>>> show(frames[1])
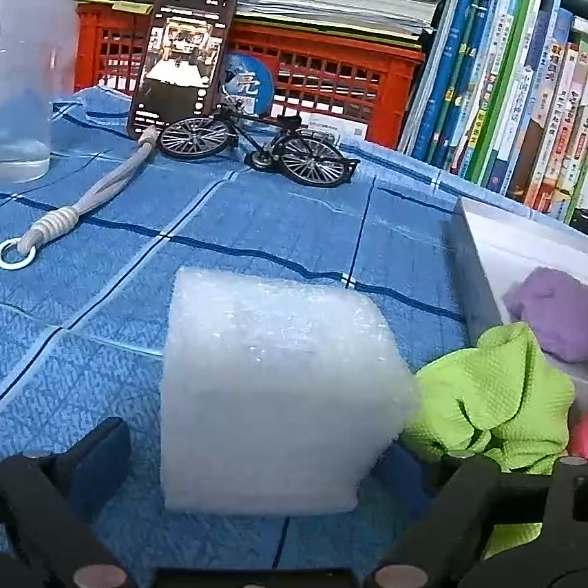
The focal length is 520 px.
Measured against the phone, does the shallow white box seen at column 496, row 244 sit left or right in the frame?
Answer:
right
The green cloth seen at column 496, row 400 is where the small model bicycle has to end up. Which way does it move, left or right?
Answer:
right
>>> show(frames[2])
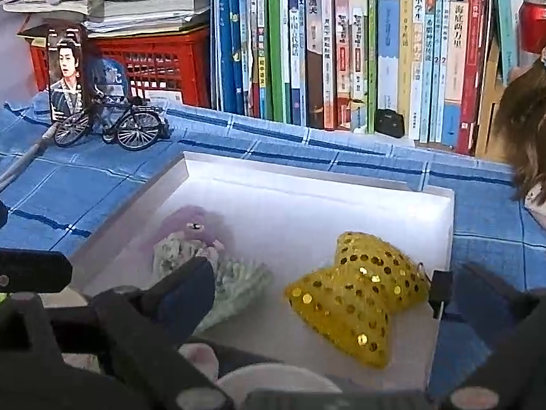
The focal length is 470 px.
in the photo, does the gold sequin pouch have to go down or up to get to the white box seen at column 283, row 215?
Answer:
up
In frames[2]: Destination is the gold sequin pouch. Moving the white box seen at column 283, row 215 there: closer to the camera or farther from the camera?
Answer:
closer
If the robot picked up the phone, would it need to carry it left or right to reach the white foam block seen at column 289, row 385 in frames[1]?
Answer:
right
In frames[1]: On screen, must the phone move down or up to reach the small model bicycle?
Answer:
down
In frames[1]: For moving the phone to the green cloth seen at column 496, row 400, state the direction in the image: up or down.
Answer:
down
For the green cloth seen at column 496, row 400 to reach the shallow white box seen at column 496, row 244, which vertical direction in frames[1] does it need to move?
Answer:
up
